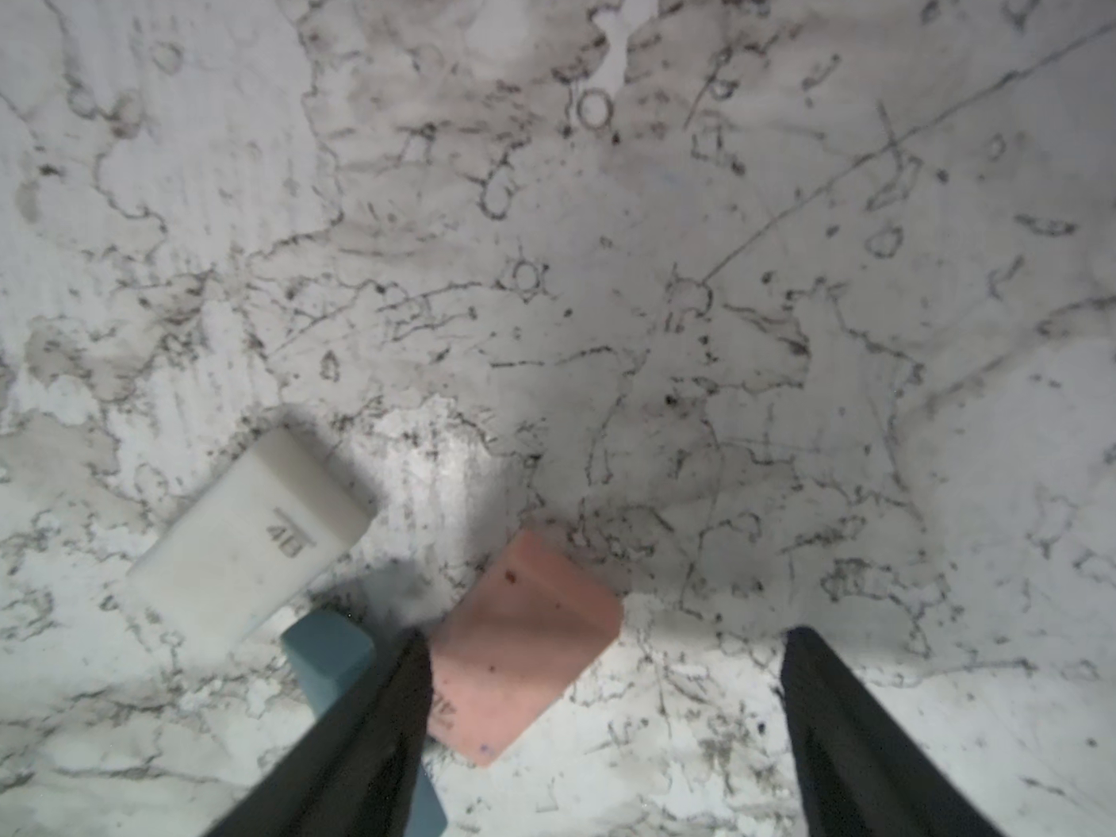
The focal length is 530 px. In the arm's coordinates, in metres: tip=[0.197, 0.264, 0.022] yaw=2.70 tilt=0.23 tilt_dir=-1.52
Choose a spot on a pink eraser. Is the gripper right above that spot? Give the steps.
Pink eraser: at (532, 623)
Going straight down, the gripper lands at: (618, 643)
Offset right in the picture: about -0.015 m
Offset up in the picture: about 0.004 m
Picture right, in the arm's axes = (cos(yaw), sin(yaw)) = (cos(2.70), sin(2.70)) = (-0.904, 0.427)
Picture up, in the arm's axes = (-sin(yaw), cos(yaw)) = (-0.427, -0.904)
Move = offset right * picture right + offset up * picture up = -0.015 * (-0.904, 0.427) + 0.004 * (-0.427, -0.904) = (0.012, -0.010) m
Goal = tip + move = (0.197, 0.264) + (0.012, -0.010) = (0.209, 0.254) m
Length of the move = sqrt(0.012^2 + (-0.010)^2) = 0.016 m
Lined up (within 0.02 m)? 0.016 < 0.02, so yes
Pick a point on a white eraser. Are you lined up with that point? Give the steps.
White eraser: at (274, 524)
Going straight down, the gripper lands at: (618, 643)
Offset right in the picture: about -0.064 m
Offset up in the picture: about 0.021 m
Picture right, in the arm's axes = (cos(yaw), sin(yaw)) = (cos(2.70), sin(2.70)) = (-0.904, 0.427)
Picture up, in the arm's axes = (-sin(yaw), cos(yaw)) = (-0.427, -0.904)
Move = offset right * picture right + offset up * picture up = -0.064 * (-0.904, 0.427) + 0.021 * (-0.427, -0.904) = (0.049, -0.046) m
Goal = tip + move = (0.197, 0.264) + (0.049, -0.046) = (0.246, 0.218) m
Length of the move = sqrt(0.049^2 + (-0.046)^2) = 0.067 m
Lined up (within 0.02 m)? 0.067 >= 0.02, so no
